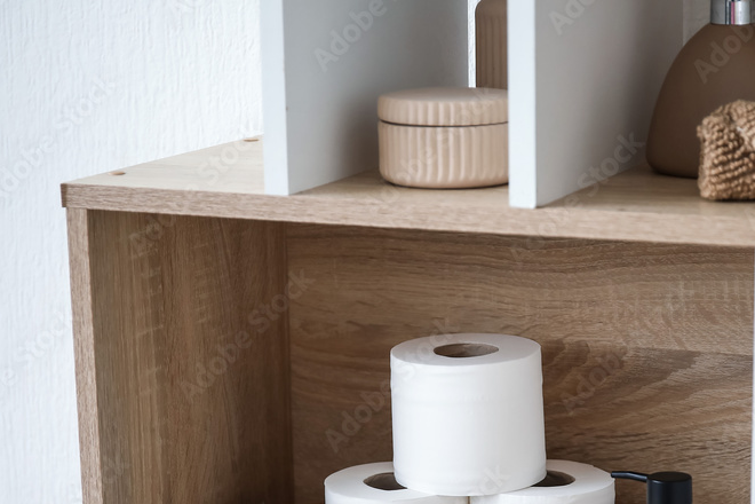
Q: Does the white toilet paper roll at (468,414) fit in 0.08 m of space side to side? Write 1 for yes and 0 for no.
A: 0
Q: Looking at this picture, how long is the jar lid at (445,107) (meters)? Leave out the unit.
A: 0.08
Q: From where this photo was taken, how far away is the jar lid at (445,107) (meters)? Leave out the unit.
A: 1.24
